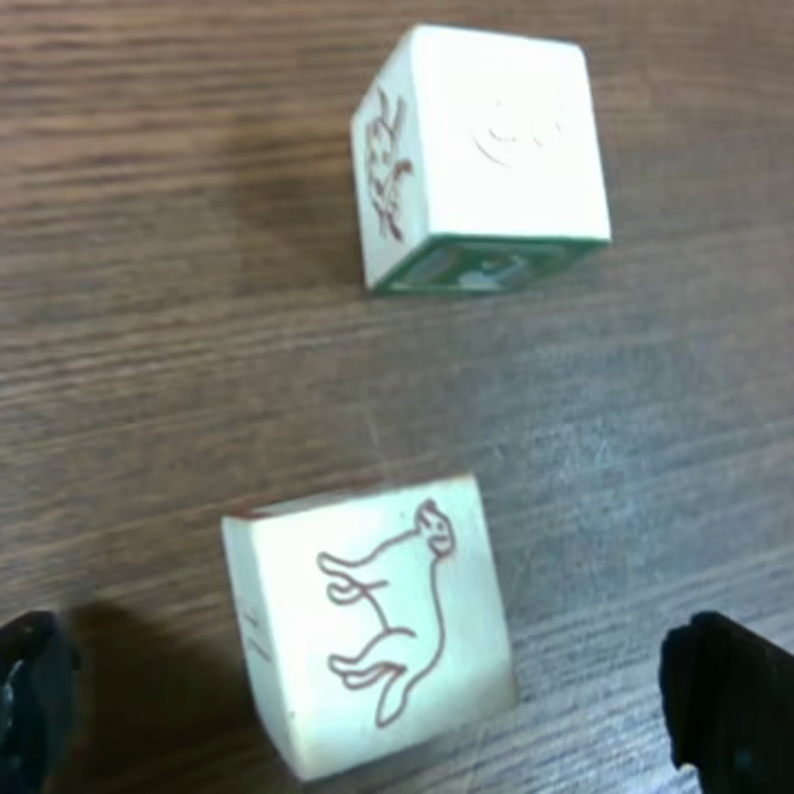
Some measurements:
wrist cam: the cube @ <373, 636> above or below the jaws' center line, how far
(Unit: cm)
up 0.9 cm

